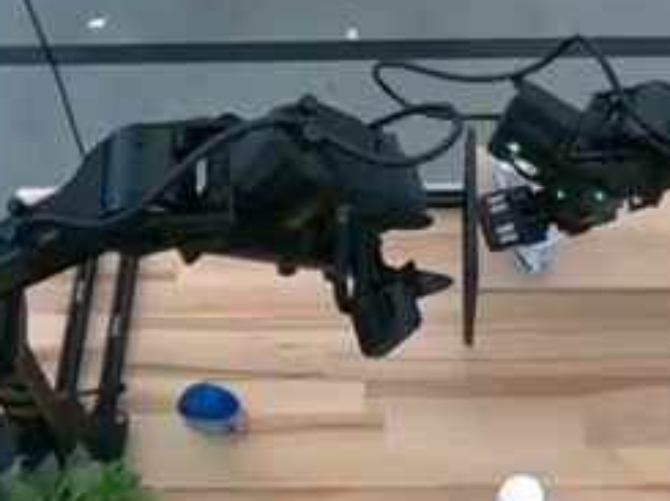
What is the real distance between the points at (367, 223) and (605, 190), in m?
0.235
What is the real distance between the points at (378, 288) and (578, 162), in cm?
20.7
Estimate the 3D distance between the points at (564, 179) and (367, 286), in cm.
24.6
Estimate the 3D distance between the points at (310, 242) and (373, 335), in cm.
7.9
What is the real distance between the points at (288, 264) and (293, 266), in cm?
0.8
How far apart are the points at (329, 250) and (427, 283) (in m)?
0.087
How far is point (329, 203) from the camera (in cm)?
61.6
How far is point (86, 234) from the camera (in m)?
0.540
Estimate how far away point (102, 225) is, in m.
0.535
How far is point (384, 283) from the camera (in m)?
0.617
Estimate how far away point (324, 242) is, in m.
0.611
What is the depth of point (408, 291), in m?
0.619
